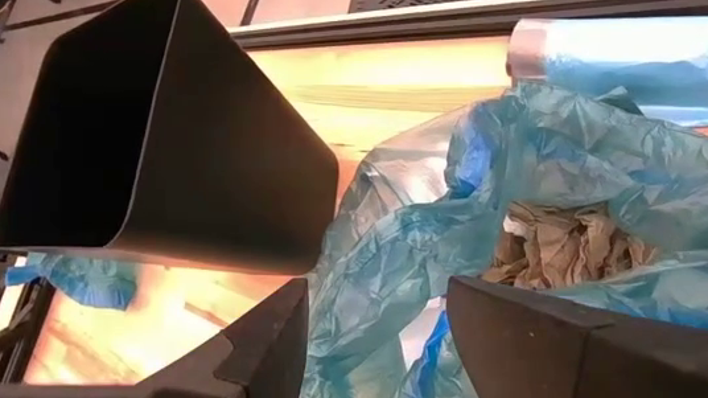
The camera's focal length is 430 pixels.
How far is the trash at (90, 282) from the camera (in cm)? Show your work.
Actual size ≈ 17.7 cm
Endpoints: (7, 273), (137, 287)
Size in the image = sqrt((137 - 7)^2 + (287 - 273)^2) = 131 px
Depth = focal length * actual size / size in the image = 430 * 17.7 / 131 = 58.1 cm
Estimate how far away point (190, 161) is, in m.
0.274
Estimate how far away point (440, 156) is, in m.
0.266
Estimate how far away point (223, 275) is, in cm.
51.6
